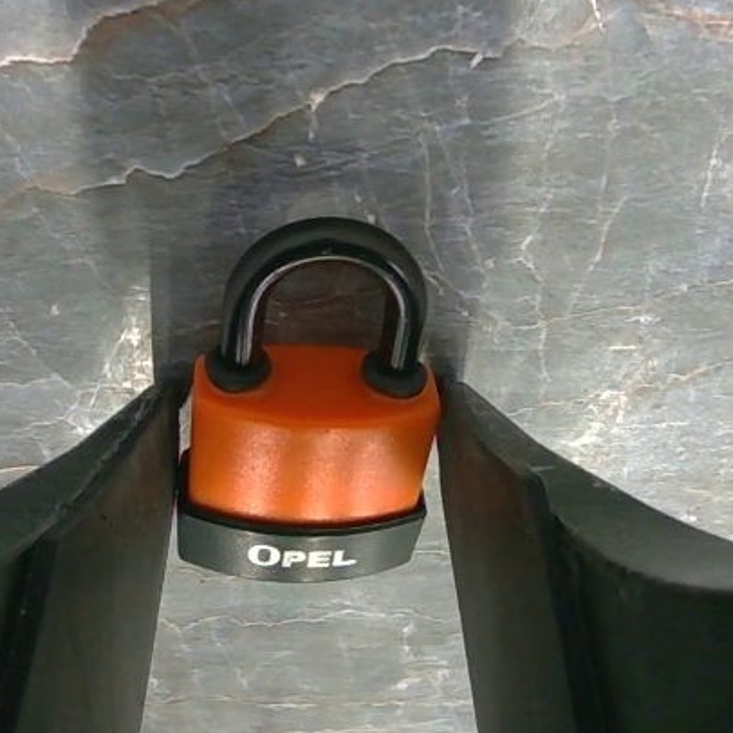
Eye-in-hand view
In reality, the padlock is 4.1 centimeters wide.
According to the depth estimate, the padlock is 12.7 centimeters from the camera.
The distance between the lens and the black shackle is 11.7 centimeters.
